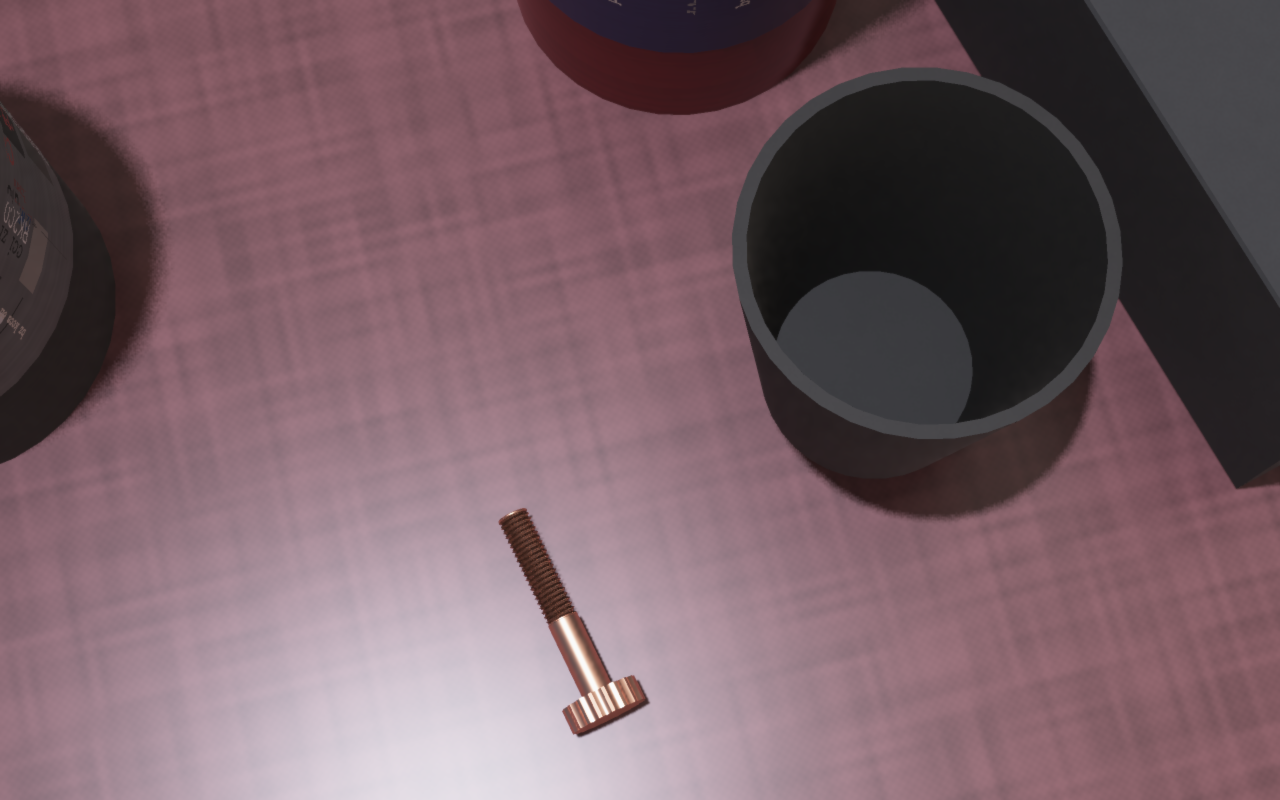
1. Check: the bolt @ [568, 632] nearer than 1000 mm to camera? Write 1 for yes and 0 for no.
1
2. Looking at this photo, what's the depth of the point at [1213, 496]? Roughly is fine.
496 mm
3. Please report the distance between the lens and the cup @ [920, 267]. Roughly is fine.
497 mm
